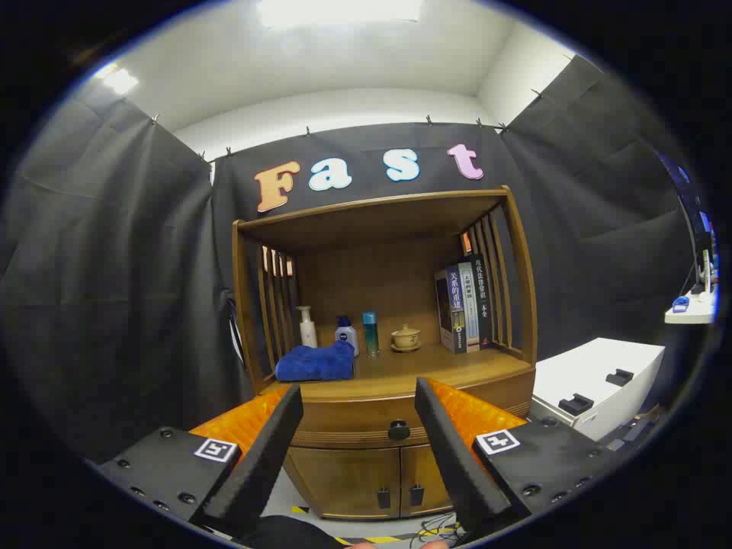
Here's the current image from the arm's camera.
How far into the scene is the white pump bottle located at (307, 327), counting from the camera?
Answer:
Depth: 28.3 inches.
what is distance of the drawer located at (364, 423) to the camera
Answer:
Somewhere near 15.2 inches.
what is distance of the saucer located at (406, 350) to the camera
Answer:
Roughly 27.6 inches from the viewpoint.
